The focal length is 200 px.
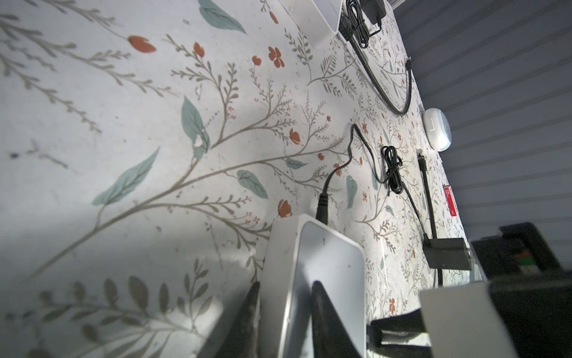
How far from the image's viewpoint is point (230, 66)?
4.80 inches

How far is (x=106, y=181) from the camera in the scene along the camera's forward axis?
0.235ft

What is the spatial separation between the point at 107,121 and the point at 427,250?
373 millimetres

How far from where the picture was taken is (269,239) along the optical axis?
112 mm

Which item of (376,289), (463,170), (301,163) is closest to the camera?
(301,163)

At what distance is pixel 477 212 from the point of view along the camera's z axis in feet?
1.96

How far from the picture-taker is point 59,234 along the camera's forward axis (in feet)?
0.20

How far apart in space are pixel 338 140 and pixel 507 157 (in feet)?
2.06

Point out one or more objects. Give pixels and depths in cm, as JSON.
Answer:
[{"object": "switch", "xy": [309, 263], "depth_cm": 9.8}, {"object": "black power lead", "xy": [321, 204], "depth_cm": 13.5}]

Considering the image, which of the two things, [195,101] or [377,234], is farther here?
[377,234]

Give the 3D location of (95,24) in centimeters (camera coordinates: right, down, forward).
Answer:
(-7.6, -5.8, 8.0)

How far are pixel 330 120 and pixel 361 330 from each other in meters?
0.15

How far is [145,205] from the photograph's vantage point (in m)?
0.08

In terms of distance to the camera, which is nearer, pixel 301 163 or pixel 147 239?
pixel 147 239

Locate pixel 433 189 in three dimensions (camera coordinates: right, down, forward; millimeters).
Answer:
(319, 21, 434)

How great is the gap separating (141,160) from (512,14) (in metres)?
0.79

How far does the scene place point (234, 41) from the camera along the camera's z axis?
0.424 feet

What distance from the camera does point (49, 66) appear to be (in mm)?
68
